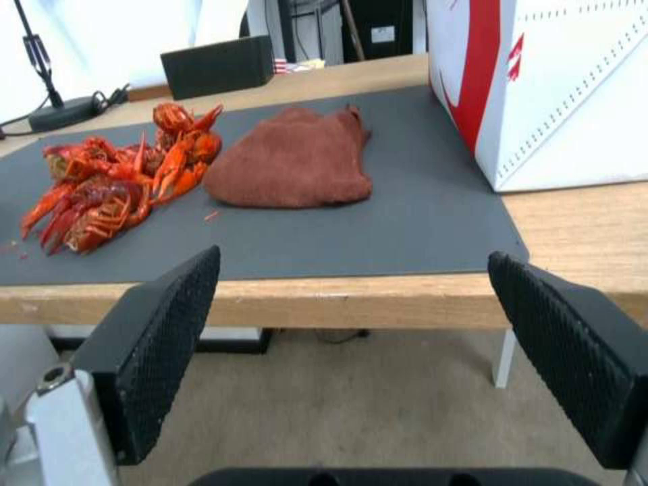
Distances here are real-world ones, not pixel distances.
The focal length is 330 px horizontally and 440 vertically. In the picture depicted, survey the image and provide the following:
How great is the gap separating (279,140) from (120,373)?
1.050 ft

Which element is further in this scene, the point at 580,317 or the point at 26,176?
the point at 26,176

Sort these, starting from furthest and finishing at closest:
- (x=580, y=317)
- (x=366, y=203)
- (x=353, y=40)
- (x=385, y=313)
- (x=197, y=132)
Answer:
(x=353, y=40) > (x=197, y=132) > (x=366, y=203) > (x=385, y=313) > (x=580, y=317)

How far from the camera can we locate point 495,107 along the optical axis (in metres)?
0.253

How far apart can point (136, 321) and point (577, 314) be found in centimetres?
10.9

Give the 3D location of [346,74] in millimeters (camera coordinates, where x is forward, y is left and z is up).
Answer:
(699, -45, 273)

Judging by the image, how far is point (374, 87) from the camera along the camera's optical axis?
1.919ft

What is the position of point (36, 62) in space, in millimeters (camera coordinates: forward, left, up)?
(749, 656, 314)

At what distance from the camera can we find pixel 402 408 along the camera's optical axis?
99.4 cm

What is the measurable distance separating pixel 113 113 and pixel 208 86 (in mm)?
234

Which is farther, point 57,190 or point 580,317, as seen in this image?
point 57,190

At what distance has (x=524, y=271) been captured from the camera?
0.337 ft

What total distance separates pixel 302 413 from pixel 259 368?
231 mm

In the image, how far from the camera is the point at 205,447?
101.3cm

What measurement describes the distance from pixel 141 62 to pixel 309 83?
50.8 centimetres

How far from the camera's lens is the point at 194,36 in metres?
0.868

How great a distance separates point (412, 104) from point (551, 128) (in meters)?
0.257

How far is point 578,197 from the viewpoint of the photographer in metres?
0.247

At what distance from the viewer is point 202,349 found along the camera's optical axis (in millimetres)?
1292

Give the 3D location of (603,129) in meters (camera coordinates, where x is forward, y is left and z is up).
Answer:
(0.233, -0.197, 0.062)

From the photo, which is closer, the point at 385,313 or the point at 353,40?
the point at 385,313

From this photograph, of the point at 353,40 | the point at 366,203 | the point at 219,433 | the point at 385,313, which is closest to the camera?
the point at 385,313

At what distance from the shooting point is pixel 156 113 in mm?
400
